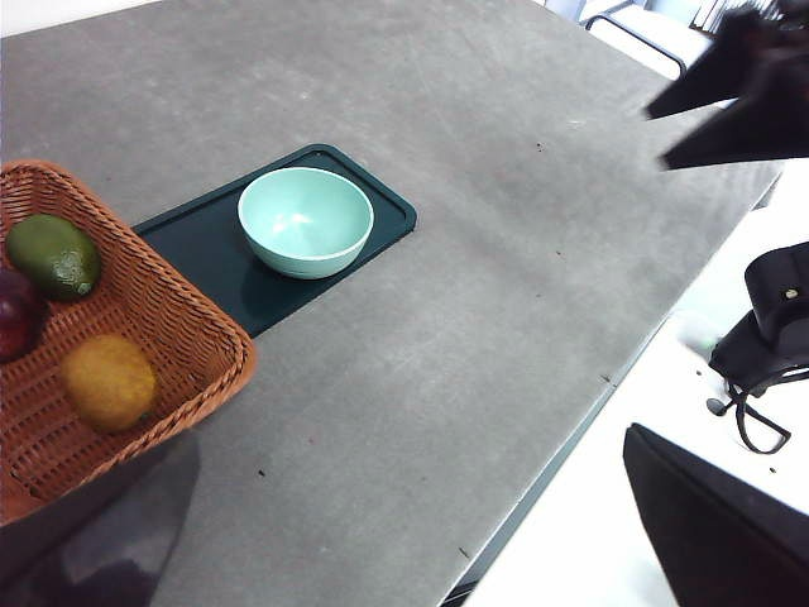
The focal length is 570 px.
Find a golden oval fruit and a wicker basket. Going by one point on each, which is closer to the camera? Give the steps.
Golden oval fruit: at (109, 381), depth ~ 38.7 cm
Wicker basket: at (191, 329), depth ~ 43.7 cm
Compare the depths: 38.7 < 43.7
Closer: golden oval fruit
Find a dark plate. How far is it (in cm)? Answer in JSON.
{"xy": [204, 242], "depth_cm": 55.0}
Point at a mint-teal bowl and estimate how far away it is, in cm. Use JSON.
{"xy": [306, 221], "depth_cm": 57.9}
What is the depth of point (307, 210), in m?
0.578
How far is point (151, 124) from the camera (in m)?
0.641
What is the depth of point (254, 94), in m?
0.714
